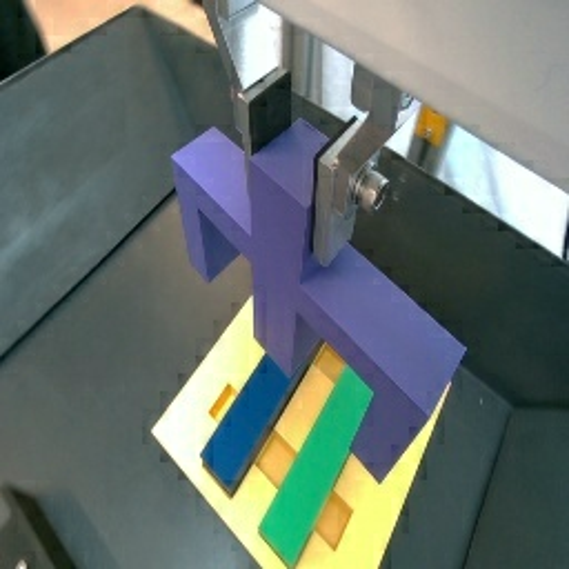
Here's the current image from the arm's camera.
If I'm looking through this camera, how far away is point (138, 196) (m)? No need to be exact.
Looks like 0.54m.
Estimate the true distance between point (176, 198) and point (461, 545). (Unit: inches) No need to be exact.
Straight line: 20in.
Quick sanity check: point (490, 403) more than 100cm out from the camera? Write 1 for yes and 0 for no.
0
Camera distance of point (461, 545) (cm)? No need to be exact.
It's roughly 36cm from the lens.
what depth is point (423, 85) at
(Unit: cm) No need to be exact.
Maybe 7cm.
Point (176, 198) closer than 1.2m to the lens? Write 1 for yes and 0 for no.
1
